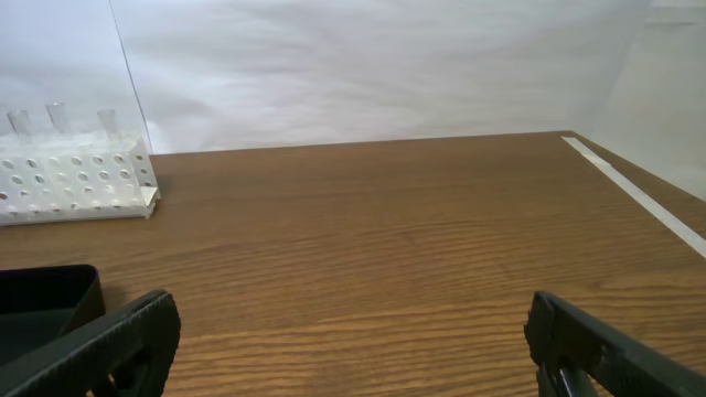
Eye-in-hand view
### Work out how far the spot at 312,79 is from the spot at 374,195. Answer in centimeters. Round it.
Best guess: 22 cm.

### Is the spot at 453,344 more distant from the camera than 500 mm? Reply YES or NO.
NO

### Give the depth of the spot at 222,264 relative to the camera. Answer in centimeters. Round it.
The depth is 37 cm.

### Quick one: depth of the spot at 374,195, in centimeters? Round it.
Its depth is about 49 cm.

